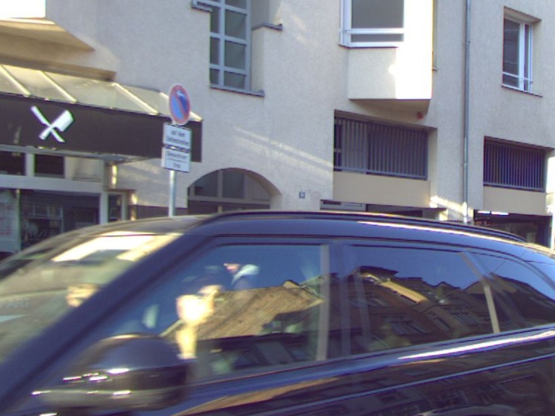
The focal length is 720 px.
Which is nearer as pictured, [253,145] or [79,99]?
[79,99]

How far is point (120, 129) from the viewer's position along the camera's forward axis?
8.55m

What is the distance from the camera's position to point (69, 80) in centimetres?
940

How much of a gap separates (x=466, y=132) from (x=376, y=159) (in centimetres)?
246

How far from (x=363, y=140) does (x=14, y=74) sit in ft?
24.7

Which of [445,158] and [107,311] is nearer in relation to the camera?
[107,311]

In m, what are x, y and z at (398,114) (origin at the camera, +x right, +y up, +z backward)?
(2.22, 1.65, -13.11)

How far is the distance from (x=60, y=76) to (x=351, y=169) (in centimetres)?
529

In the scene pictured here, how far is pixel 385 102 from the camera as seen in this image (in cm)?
1291

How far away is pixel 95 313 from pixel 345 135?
10.8 m

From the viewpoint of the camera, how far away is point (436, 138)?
45.3 ft

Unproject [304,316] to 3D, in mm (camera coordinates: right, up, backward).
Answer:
(155, -587, -3975)

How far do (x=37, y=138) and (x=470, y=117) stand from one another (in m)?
8.99

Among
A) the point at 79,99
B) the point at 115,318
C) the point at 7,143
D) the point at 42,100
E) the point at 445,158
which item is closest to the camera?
the point at 115,318

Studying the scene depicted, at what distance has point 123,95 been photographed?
32.7 feet

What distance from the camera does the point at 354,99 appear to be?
491 inches

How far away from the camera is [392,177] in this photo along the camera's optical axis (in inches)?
520

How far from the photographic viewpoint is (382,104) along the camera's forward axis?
506 inches

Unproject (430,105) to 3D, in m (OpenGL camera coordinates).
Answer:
(2.91, 1.86, -13.53)

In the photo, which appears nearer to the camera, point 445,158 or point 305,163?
point 305,163

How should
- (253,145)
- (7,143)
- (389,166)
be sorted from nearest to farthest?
(7,143)
(253,145)
(389,166)

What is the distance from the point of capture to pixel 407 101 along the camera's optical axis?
12.8 metres

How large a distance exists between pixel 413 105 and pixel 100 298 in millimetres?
11101
